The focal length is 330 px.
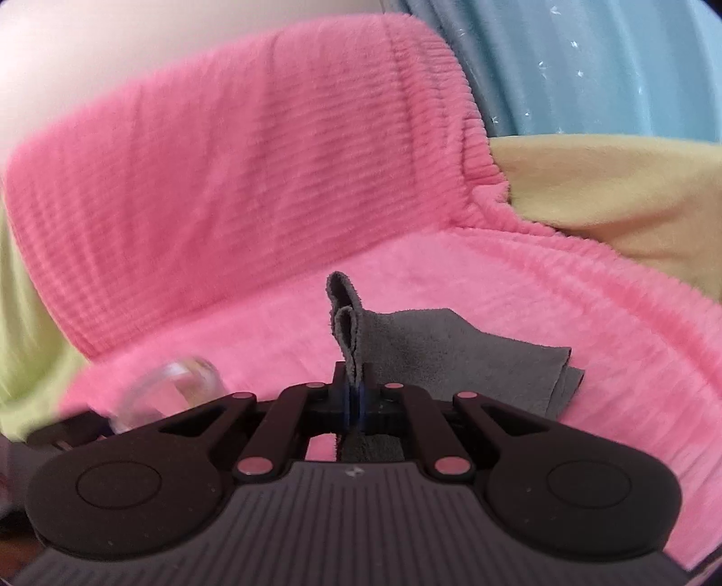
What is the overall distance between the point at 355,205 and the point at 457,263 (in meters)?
0.17

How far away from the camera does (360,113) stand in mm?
456

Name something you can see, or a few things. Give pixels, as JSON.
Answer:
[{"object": "grey cloth", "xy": [451, 355]}]

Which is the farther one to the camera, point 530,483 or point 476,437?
point 476,437

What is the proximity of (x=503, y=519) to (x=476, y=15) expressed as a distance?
2.478 feet

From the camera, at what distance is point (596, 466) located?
0.05m

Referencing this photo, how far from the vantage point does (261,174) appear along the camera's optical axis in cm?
43.5

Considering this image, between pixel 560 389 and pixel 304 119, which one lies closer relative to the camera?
pixel 560 389

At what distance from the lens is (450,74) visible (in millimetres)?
469

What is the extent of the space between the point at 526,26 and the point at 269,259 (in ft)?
2.04

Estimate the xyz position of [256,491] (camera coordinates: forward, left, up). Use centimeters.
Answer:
(4.9, 1.8, -3.4)

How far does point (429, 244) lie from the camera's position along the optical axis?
0.50 metres

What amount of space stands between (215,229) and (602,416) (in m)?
0.47

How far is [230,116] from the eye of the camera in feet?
1.31

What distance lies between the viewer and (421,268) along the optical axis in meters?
0.44

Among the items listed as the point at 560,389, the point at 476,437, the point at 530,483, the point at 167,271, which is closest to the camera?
the point at 530,483

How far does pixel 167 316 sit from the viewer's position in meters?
0.45

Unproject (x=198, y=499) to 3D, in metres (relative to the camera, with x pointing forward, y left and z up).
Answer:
(0.044, 0.027, -0.034)
